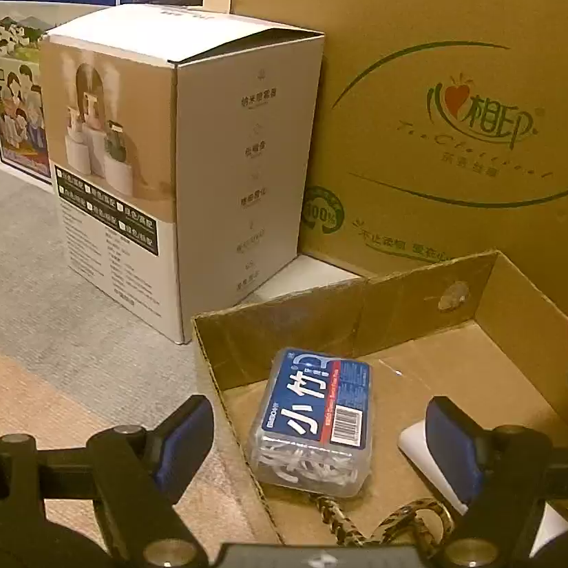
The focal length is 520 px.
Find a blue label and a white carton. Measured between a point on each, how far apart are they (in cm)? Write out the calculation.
Blue label: pixel (318, 416), depth ≈ 23.5 cm
White carton: pixel (184, 147), depth ≈ 24.4 cm
Offset in the image plane ≈ 14.6 cm
Depth offset = 24.4 − 23.5 = 0.9 cm
Distance = √(offset in the image plane² + depth offset²) = √(14.6² + 0.9²) = 14.6 cm
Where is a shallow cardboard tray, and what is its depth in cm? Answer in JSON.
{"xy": [355, 306], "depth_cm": 29.6}
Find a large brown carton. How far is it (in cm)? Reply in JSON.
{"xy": [542, 119], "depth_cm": 27.6}
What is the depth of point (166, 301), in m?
0.30
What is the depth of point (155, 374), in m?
0.30
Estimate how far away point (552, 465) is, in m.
0.09
